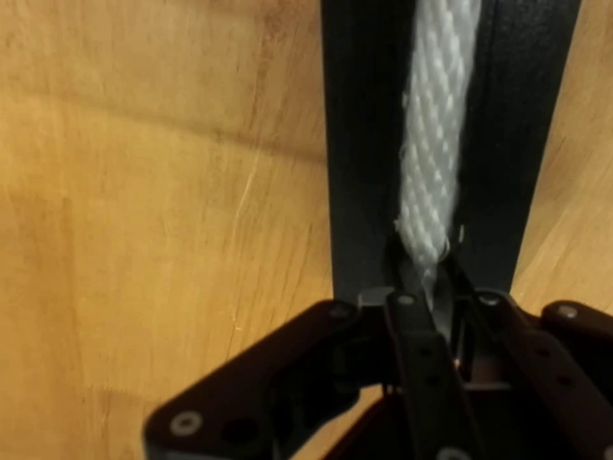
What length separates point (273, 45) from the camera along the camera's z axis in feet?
0.61

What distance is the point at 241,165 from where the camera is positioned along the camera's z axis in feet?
0.71

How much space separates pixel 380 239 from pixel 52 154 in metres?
0.16

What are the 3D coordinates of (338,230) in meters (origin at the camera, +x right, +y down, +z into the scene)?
(0.012, 0.000, 0.165)

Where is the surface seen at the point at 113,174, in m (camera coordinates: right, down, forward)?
(-0.090, -0.026, 0.226)

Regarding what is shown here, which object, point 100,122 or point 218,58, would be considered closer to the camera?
point 218,58

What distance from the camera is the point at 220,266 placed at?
0.25 m

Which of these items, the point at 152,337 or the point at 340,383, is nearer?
the point at 340,383

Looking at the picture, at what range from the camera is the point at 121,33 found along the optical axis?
189mm

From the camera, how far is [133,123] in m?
0.21

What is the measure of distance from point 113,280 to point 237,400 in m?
0.20

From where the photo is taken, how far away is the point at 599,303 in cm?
24.7

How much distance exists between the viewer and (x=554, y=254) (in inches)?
9.09

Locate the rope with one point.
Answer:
[438, 115]

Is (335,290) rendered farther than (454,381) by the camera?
Yes

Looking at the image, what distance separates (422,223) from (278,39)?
0.306ft

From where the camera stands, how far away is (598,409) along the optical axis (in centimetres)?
7.5
